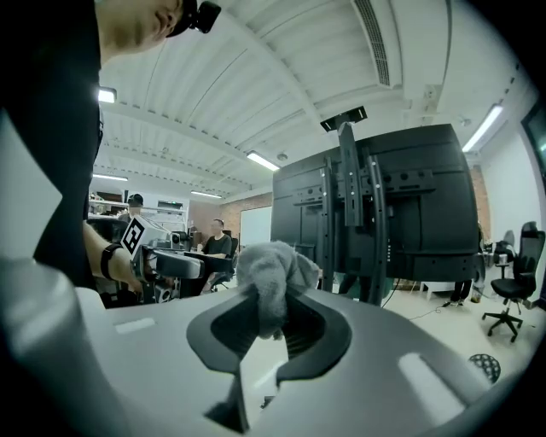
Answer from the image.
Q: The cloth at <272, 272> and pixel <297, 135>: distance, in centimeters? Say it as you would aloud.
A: Two hundred fifty-eight centimetres.
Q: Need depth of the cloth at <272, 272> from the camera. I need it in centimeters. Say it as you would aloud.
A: Nine centimetres.
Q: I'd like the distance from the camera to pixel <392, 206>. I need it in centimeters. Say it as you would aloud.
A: Forty-three centimetres.
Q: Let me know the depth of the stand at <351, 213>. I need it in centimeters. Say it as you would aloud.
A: Fifty centimetres.
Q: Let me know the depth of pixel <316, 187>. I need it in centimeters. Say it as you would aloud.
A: Sixty-four centimetres.
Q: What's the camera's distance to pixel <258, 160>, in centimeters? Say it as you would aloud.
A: Two hundred twenty-six centimetres.
